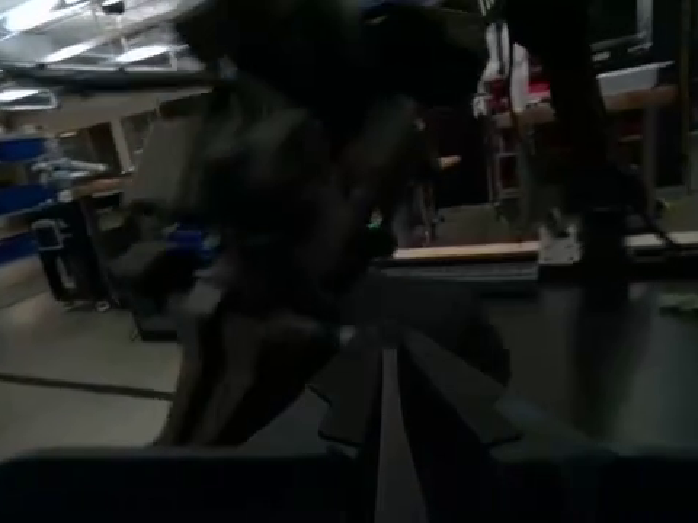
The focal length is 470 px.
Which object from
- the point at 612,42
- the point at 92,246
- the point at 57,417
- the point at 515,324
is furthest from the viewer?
the point at 92,246

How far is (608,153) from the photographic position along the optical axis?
54.5cm

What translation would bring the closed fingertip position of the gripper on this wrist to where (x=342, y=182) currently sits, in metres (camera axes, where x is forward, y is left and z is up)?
(0.071, 0.011, 0.050)

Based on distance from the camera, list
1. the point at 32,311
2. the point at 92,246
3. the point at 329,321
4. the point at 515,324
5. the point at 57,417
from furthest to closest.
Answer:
the point at 32,311, the point at 92,246, the point at 57,417, the point at 515,324, the point at 329,321

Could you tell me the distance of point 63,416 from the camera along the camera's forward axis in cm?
222.4

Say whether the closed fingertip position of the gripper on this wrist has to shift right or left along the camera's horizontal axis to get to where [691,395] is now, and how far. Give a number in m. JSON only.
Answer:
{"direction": "right", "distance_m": 0.257}

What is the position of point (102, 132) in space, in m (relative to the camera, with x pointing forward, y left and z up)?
(4.536, 2.400, 1.252)

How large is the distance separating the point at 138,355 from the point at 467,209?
8.535 ft

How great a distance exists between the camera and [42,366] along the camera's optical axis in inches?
111.38

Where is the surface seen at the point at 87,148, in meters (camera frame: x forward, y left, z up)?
(4.495, 2.520, 1.087)

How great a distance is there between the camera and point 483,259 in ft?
2.354

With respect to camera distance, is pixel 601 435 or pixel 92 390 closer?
pixel 601 435

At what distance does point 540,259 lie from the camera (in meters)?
0.657

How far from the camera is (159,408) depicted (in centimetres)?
213.0

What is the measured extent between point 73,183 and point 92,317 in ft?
3.394

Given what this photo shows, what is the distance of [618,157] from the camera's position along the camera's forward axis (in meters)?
0.563

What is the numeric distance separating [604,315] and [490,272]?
0.544 ft

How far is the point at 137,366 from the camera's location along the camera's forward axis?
2600mm

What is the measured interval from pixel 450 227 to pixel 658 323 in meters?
3.229

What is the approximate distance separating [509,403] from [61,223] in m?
4.104

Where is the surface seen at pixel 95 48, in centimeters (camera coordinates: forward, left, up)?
(451.2, 246.0, 206.4)

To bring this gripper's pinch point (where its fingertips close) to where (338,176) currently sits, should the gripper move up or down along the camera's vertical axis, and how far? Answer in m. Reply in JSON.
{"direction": "up", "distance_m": 0.053}

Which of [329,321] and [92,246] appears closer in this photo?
[329,321]

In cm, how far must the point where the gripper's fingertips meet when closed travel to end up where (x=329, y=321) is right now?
5.7

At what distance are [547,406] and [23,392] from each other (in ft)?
9.686

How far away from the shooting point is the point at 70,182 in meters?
3.559

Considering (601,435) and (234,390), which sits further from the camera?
(601,435)
